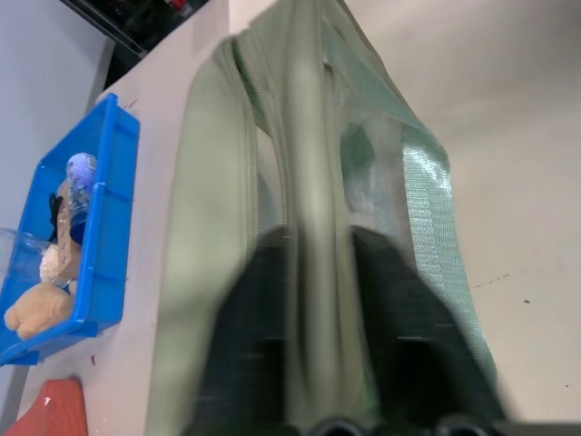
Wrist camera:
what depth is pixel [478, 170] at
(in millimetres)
225 mm
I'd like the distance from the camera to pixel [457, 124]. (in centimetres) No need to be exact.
25 cm
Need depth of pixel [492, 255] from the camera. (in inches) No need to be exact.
8 in
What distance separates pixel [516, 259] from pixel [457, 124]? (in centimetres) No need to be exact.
10 cm
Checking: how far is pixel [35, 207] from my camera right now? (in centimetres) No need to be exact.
59 cm
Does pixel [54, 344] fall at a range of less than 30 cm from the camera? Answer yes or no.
No
